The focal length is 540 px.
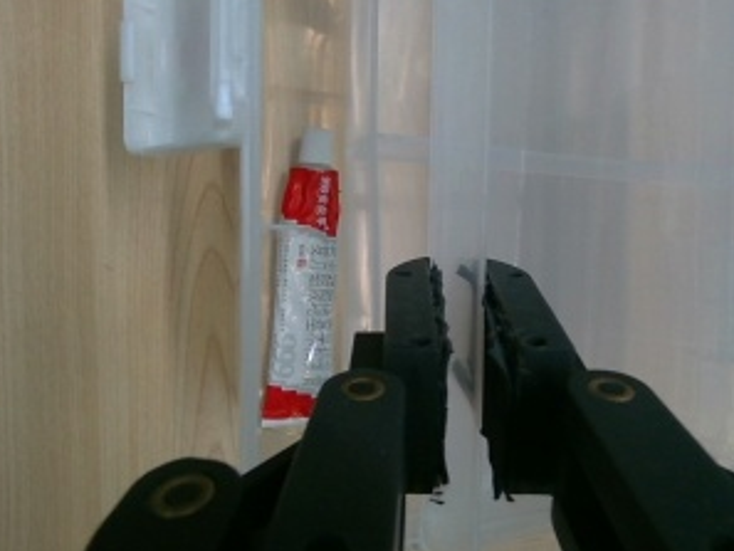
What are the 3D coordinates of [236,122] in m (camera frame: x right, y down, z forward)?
(-0.036, -0.042, 0.150)

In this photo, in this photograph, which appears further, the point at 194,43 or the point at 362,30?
the point at 362,30

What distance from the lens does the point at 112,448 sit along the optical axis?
0.233 metres

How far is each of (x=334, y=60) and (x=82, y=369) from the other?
0.176 meters

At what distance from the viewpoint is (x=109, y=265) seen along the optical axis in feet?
0.755

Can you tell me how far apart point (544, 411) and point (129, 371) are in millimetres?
204

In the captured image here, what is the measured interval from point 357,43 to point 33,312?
18.3 cm

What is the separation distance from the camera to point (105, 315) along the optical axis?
23.0cm

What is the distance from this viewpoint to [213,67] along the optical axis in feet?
0.486

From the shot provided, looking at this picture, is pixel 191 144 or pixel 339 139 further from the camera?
pixel 339 139

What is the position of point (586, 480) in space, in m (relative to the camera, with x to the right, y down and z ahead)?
(0.026, 0.025, 0.063)

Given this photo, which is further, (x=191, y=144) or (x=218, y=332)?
(x=218, y=332)

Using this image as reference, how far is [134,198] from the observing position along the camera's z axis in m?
0.232

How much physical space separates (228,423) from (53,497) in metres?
0.072

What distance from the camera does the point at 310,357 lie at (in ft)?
0.796

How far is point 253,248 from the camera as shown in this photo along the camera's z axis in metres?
0.248

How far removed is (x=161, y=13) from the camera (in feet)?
0.589
